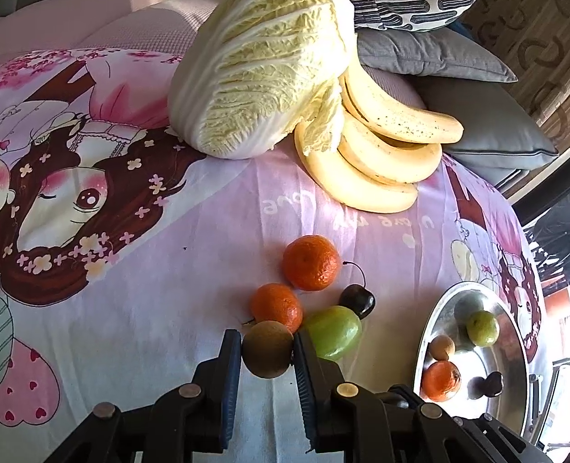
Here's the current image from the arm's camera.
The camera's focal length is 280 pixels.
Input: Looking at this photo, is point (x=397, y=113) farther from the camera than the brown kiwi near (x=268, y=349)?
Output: yes
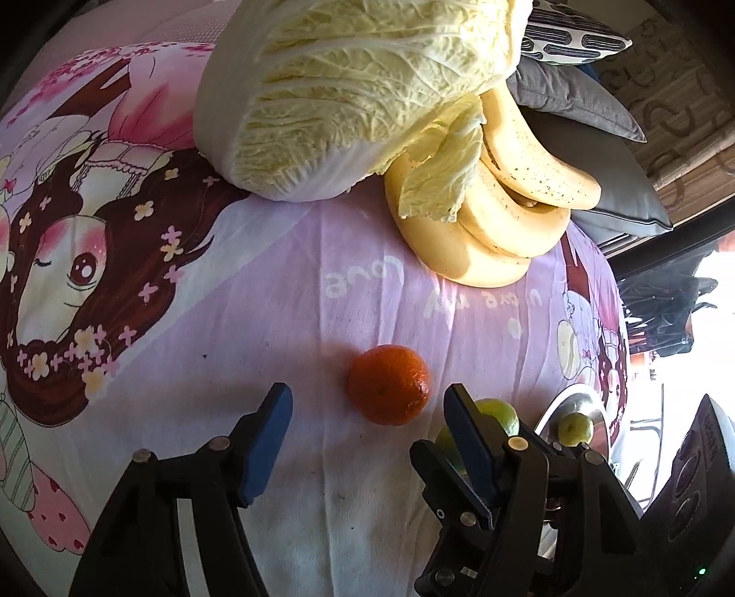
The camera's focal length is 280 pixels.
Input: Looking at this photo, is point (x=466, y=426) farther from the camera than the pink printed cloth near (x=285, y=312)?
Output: no
